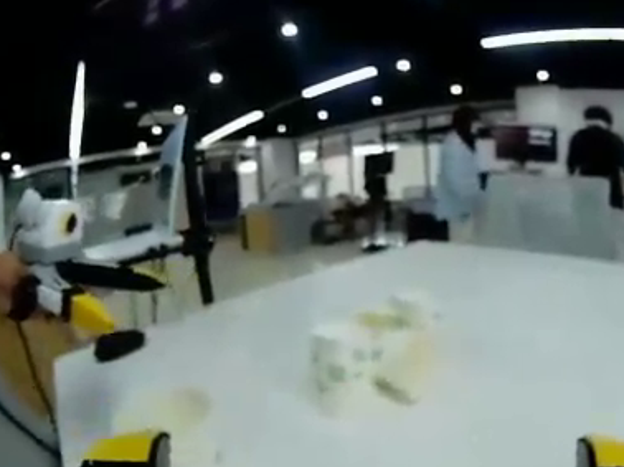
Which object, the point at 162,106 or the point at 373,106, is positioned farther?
the point at 373,106

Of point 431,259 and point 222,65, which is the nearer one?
point 431,259

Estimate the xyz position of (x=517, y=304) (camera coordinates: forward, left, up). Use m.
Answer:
(0.536, -0.364, -0.119)

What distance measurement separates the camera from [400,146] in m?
5.466

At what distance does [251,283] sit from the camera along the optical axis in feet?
12.891

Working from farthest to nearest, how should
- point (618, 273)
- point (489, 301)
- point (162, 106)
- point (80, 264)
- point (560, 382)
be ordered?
point (162, 106), point (618, 273), point (489, 301), point (80, 264), point (560, 382)

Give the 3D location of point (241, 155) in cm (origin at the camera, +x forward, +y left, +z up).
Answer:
(565.8, 118.0, 129.9)

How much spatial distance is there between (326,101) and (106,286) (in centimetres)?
575.8

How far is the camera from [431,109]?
17.308 ft

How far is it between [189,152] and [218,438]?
2.177ft

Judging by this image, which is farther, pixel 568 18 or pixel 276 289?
pixel 568 18

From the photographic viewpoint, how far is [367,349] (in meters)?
0.319

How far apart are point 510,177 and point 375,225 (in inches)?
164.00

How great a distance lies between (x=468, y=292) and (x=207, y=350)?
1.607ft

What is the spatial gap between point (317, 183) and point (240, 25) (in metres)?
2.887

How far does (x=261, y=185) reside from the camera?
588.1cm

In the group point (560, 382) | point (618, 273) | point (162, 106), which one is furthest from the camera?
point (162, 106)

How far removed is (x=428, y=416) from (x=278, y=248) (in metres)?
5.232

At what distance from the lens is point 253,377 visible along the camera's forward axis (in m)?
0.402

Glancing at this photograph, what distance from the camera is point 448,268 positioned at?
835 mm

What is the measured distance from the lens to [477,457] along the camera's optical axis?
214 millimetres

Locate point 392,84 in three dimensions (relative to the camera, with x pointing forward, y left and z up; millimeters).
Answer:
(5412, -1240, 2537)

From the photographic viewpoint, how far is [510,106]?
14.961 ft
